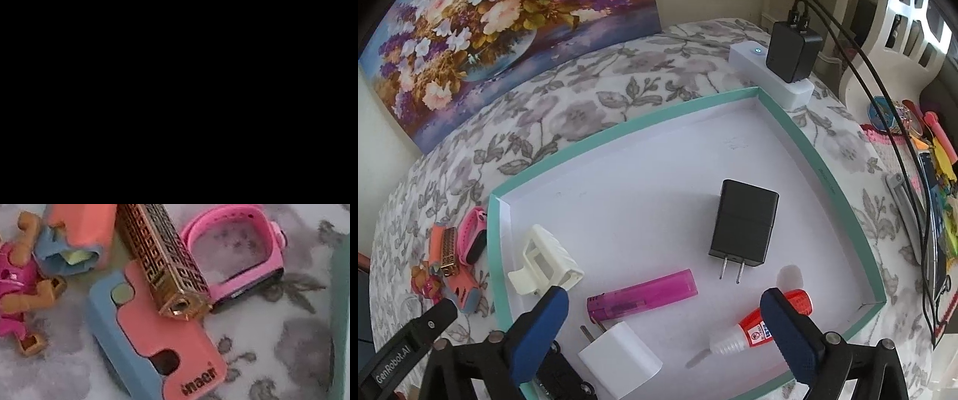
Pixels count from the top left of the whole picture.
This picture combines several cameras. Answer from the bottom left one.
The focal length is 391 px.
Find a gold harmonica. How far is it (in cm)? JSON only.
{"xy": [161, 251], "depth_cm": 16.5}
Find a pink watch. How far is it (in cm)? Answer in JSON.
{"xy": [234, 258], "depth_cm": 20.5}
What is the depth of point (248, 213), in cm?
20.4
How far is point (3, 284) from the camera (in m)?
0.170
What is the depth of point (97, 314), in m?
0.175
